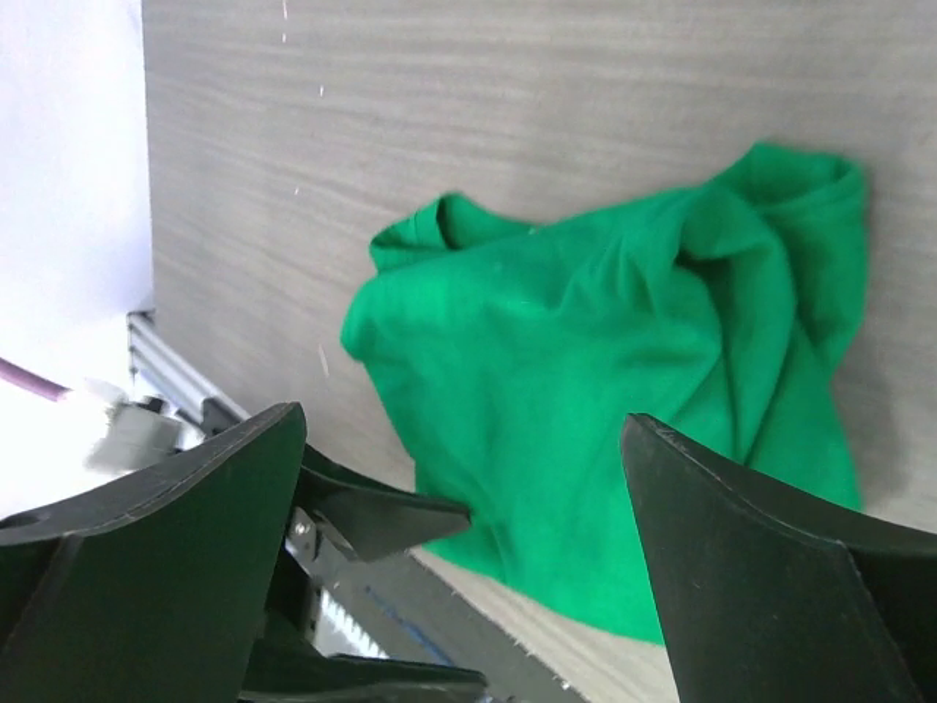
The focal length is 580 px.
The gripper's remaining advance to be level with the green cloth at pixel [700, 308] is 5.6cm.
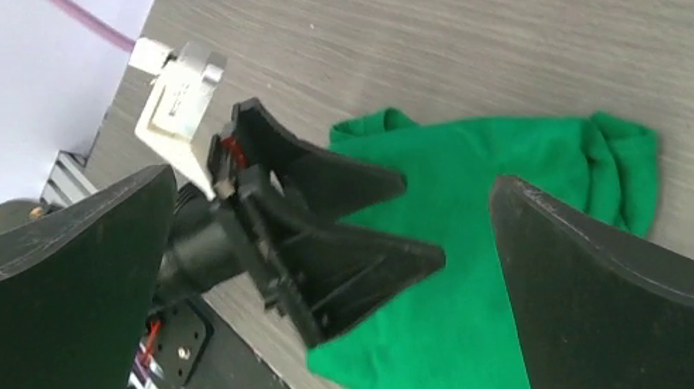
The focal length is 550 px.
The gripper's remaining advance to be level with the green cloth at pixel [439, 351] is 2.6cm.
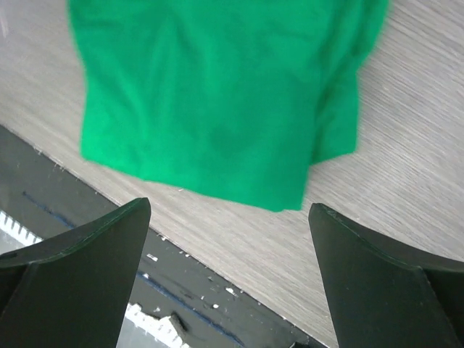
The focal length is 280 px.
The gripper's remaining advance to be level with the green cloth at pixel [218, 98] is 10.1cm.
